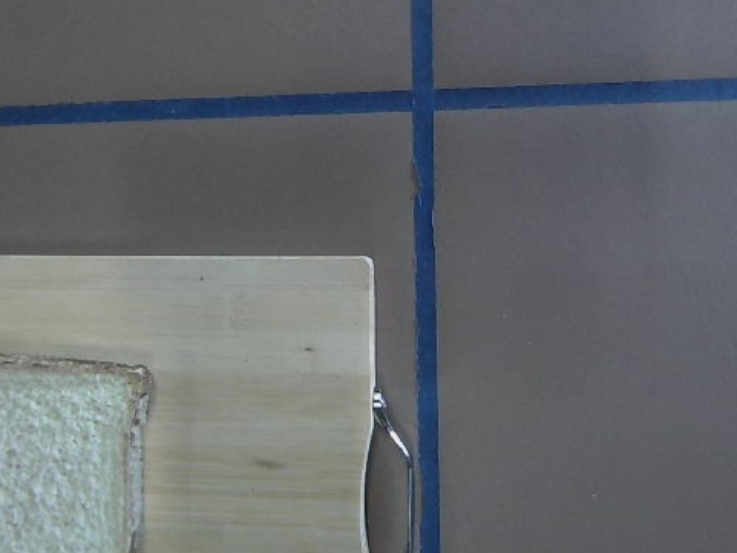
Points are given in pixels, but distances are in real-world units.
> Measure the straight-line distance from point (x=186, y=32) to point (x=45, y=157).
3.8 inches.
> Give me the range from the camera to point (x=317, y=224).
13.8 inches.
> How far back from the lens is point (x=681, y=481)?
13.2 inches.
